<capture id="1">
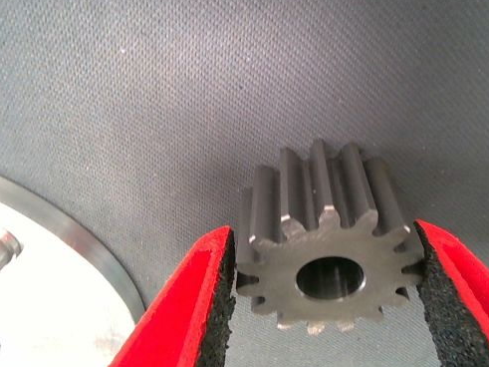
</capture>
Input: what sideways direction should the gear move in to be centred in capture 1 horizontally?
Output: Left
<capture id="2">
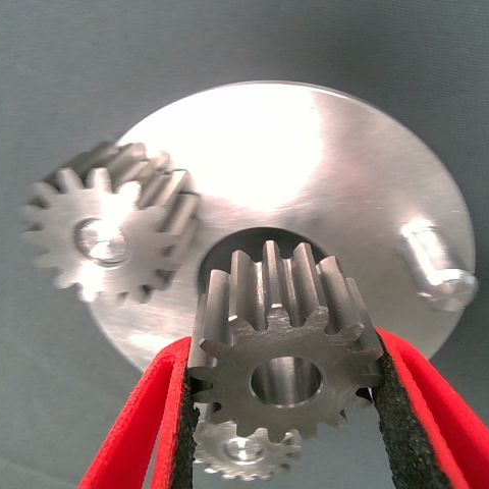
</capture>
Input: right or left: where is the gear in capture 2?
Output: Left
